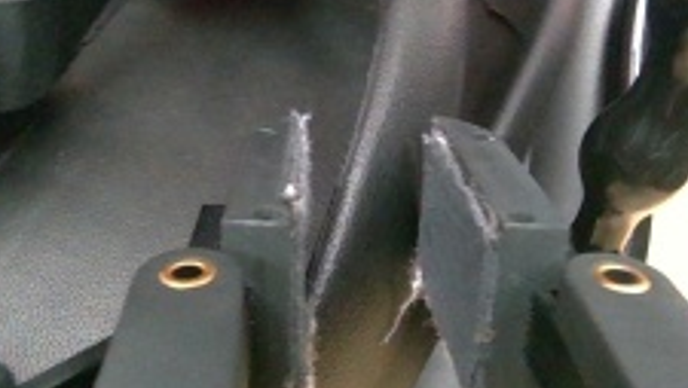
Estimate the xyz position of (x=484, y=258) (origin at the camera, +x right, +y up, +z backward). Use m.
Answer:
(0.015, -0.007, -0.072)

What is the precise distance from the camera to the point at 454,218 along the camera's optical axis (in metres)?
0.081

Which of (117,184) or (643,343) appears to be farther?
(117,184)

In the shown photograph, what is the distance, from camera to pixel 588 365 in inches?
2.41

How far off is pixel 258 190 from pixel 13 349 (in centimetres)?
5.5

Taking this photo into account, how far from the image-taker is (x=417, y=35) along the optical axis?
0.320 feet

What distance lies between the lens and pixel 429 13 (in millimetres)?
100

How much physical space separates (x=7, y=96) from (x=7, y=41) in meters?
0.011

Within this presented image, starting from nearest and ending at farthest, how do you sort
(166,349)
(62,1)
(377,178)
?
(166,349) → (377,178) → (62,1)

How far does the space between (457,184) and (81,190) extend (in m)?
0.074

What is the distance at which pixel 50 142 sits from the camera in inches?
5.00

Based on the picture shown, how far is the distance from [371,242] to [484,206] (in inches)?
0.84

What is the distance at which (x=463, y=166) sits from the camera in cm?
8.2

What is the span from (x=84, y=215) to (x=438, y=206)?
0.066 meters

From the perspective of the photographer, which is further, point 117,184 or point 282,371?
point 117,184

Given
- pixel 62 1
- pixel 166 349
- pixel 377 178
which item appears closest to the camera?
pixel 166 349

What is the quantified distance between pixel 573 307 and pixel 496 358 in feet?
0.042

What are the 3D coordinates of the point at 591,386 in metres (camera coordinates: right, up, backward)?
(0.021, -0.017, -0.060)

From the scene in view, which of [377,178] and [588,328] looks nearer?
[588,328]

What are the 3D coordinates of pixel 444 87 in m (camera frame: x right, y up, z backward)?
(0.015, 0.016, -0.098)

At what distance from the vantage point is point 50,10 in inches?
4.35

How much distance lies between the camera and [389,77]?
9.4 cm

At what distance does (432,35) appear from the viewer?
3.90 inches
